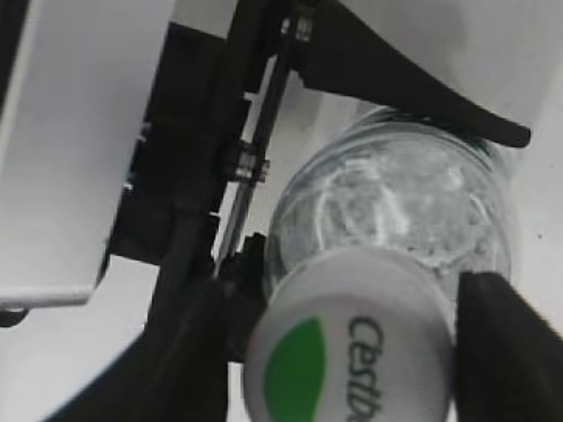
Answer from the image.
| distance from fingertips to the cap seen at [346, 390] | 15 millimetres. |
